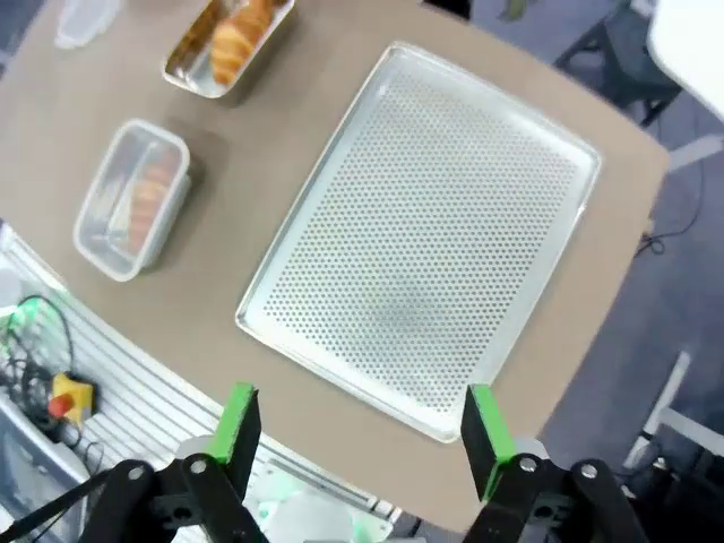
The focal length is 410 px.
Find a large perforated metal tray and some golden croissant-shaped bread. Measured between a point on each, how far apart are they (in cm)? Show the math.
Large perforated metal tray: at (398, 283), depth: about 47.5 cm
Golden croissant-shaped bread: at (238, 34), depth: about 44.4 cm
Gap in the image plane: about 37.8 cm
Depth gap = 47.5 - 44.4 = 3.1 cm
Total distance = sqrt(gap in the image plane^2 + depth gap^2) = sqrt(37.8^2 + 3.1^2) = 37.9 cm
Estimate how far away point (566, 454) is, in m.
1.30
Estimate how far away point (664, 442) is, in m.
1.27
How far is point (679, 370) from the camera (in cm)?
123.5
